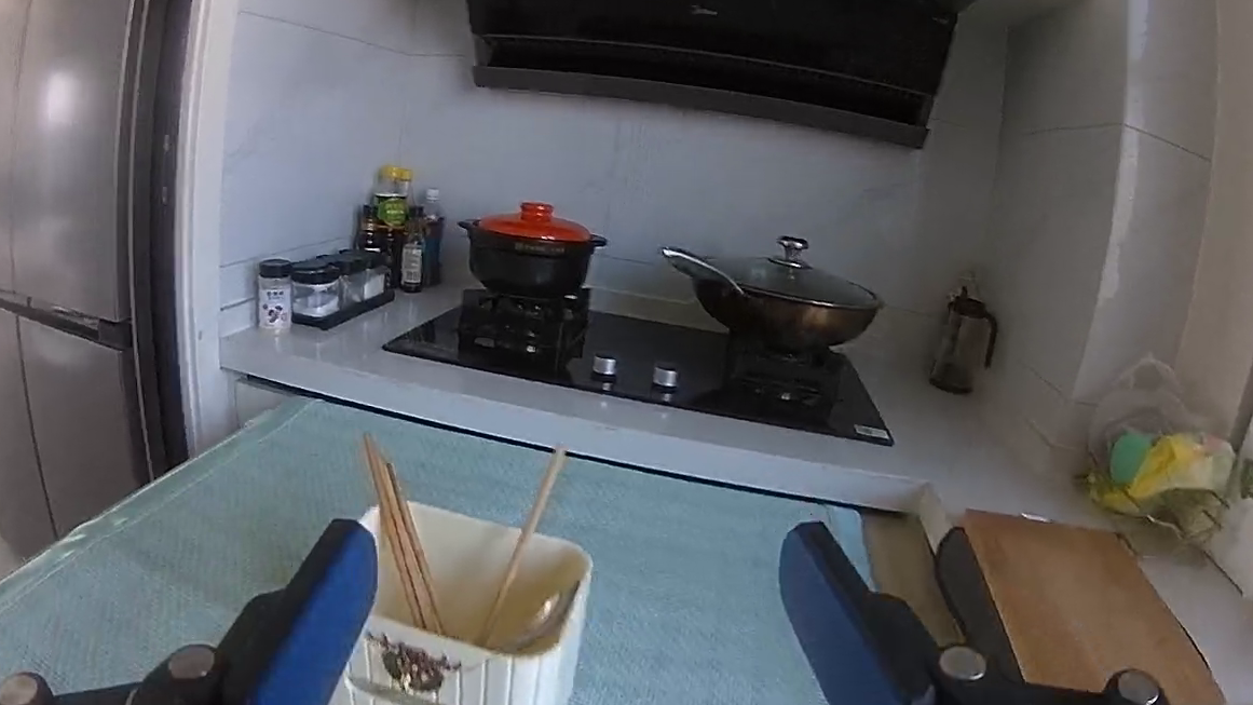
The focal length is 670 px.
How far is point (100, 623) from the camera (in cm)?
40.8
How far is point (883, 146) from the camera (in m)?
1.157
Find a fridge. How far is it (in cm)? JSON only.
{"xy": [49, 162], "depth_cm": 88.3}
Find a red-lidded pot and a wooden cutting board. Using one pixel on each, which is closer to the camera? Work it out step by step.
Red-lidded pot: at (522, 255), depth ~ 103.0 cm
Wooden cutting board: at (1080, 610), depth ~ 42.9 cm
Compare the depths: 42.9 < 103.0
Answer: wooden cutting board
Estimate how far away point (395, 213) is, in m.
1.265
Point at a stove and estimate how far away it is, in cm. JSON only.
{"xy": [564, 342], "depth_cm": 107.3}
